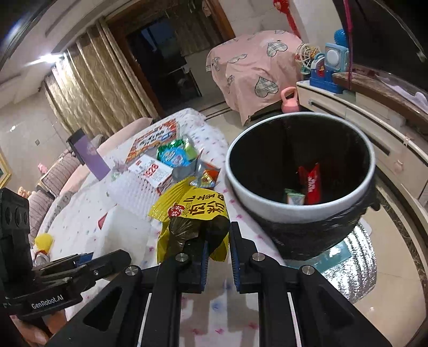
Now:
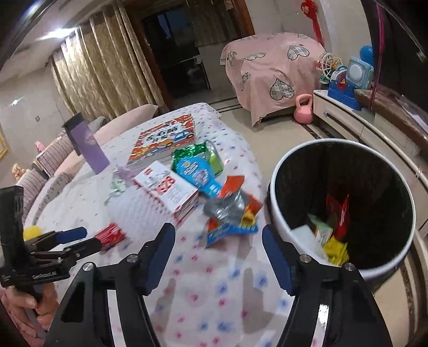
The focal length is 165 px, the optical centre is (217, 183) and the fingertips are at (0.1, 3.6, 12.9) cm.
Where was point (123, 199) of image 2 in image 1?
[119, 184]
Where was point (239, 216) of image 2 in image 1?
[200, 179]
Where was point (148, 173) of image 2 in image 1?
[138, 164]
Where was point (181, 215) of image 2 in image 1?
[162, 189]
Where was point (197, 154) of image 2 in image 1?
[176, 146]
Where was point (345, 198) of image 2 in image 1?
[314, 166]
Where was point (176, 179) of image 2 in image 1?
[159, 165]
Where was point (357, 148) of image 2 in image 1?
[313, 116]
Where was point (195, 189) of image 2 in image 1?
[173, 170]
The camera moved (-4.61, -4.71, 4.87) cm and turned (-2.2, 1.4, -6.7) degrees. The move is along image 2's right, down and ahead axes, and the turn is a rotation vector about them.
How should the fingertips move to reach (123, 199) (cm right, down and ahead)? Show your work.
Match in image 1: (119, 184)
Lens distortion: too large to triangulate
Depth by eye ≈ 16.6 cm
Right of the camera ≈ -10.8 cm
Down from the camera ≈ 1.9 cm
Offset = (right, down, depth) − fingertips = (-10.8, 1.9, 16.6) − (0.1, 3.6, 12.9) = (-10.9, -1.7, 3.7) cm
Would the fingertips close on that exact spot? no
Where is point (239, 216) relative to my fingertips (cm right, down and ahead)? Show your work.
Match in image 1: (200, 179)
Lens distortion: small
With the camera's turn undone = (200, 179) rotated by (2.2, -1.4, 6.7) degrees = (197, 170)
Disparity in y = 170 − 216 = -46 px
Pixels from centre = 170 − 183 = -13 px
Depth = (focal length × move down − pixels from centre × move ahead) ÷ disparity = (165 × (-4.71) − (-13) × 4.87) ÷ (-46) = (-777.15 − (-63.31)) ÷ (-46) = -713.84 ÷ (-46) = 15.5 cm
Right of the camera = (x − centre x) × depth ÷ focal length = (239 − 217) × 15.5 ÷ 165 = 2.1 cm
Down from the camera = (y − centre y) × depth ÷ focal length = (216 − 183) × 15.5 ÷ 165 = 3.1 cm
Offset = (right, down, depth) − fingertips = (2.1, 3.1, 15.5) − (0.1, 3.6, 12.9) = (2.0, -0.5, 2.6) cm
Would the fingertips close on that exact spot? no
